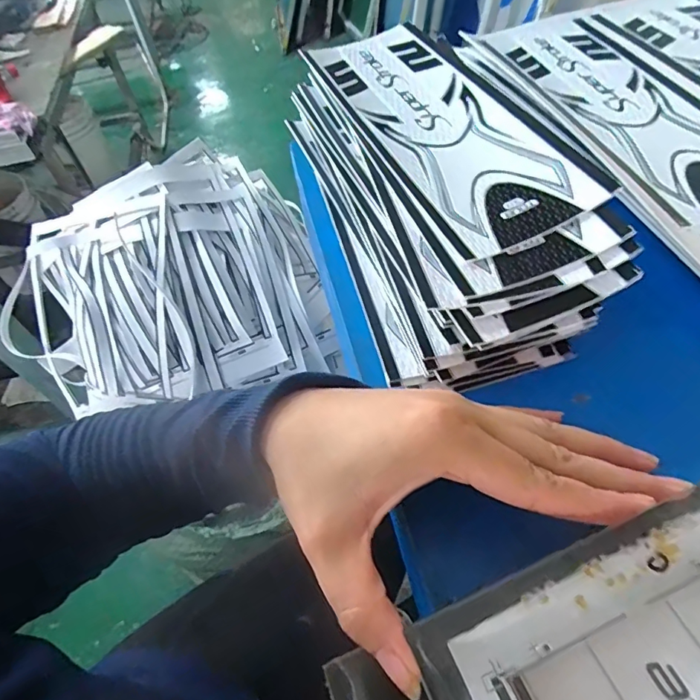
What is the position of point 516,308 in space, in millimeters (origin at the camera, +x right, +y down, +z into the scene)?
(82, -20, 241)

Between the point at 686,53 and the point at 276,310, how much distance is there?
50.0cm

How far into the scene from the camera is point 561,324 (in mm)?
249

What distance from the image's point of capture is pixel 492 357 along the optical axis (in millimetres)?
255

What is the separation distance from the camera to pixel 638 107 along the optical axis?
362mm

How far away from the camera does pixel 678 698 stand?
0.524 ft

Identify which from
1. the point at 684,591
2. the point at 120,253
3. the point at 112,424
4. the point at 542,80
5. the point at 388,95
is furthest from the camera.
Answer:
the point at 120,253

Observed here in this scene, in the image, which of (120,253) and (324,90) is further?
(120,253)

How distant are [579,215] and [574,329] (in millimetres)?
61

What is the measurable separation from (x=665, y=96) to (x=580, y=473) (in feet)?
1.086

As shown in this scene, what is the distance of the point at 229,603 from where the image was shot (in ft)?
1.624

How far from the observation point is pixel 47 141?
137.4cm

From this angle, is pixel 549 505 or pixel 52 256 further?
pixel 52 256

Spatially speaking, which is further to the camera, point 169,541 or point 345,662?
point 169,541

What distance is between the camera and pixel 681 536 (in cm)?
18.1

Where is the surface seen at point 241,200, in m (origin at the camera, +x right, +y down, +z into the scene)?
(-0.160, -0.220, 0.714)

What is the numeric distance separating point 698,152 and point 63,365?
2.614ft

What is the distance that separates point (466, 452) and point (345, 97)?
286 mm

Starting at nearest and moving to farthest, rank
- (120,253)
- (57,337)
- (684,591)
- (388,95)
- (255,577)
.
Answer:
1. (684,591)
2. (388,95)
3. (255,577)
4. (120,253)
5. (57,337)

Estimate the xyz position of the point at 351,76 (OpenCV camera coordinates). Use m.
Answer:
(0.001, -0.213, 0.378)

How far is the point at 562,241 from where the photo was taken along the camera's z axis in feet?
0.838

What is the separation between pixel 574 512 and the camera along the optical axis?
181 mm

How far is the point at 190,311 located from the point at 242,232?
0.142m
